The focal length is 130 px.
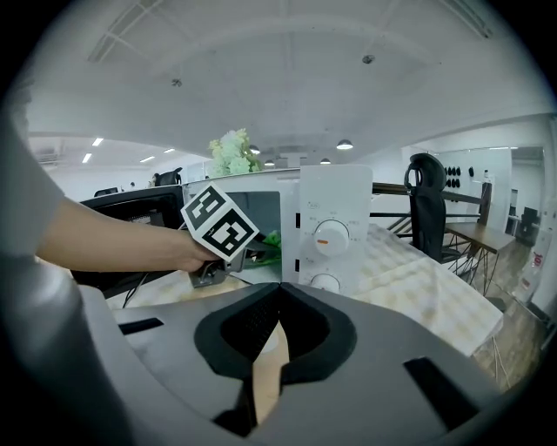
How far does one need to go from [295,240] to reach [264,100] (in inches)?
178.15

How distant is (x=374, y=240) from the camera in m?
0.532

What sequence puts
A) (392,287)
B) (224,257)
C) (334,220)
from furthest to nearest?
1. (392,287)
2. (224,257)
3. (334,220)

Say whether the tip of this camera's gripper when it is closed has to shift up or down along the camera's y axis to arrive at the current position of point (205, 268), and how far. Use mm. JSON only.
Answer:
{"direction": "down", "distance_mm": 27}

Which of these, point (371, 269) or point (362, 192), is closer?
point (362, 192)

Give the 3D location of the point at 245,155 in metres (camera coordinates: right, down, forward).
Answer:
(-0.084, -0.163, 0.308)

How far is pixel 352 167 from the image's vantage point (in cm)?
13.0

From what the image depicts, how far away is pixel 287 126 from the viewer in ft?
15.117

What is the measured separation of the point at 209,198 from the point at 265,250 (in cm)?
14.0

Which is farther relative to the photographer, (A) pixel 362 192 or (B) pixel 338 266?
(B) pixel 338 266

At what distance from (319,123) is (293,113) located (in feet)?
3.795

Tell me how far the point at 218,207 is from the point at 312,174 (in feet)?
0.399

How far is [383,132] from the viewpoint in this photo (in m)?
3.020

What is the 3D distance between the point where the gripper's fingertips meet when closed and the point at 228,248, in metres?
0.093

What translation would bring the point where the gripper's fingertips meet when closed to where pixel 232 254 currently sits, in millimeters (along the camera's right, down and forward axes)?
(-60, -3, 73)

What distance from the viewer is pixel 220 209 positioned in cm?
15.4

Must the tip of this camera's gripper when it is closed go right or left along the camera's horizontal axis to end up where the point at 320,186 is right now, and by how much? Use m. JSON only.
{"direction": "right", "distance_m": 0.057}

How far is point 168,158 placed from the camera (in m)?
5.924

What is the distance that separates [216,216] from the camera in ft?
0.496

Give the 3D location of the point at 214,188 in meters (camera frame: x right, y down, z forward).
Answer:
(-0.091, -0.044, 0.172)

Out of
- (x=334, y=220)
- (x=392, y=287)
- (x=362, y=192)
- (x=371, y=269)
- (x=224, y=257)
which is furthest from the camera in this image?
(x=371, y=269)

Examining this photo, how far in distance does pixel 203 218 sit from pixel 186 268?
93 mm

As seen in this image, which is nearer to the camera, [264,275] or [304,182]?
[304,182]

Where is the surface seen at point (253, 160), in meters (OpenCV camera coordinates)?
(-0.071, -0.165, 0.346)

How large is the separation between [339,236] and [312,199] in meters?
0.054

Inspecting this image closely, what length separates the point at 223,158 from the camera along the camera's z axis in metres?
0.280

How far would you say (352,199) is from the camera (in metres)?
0.138
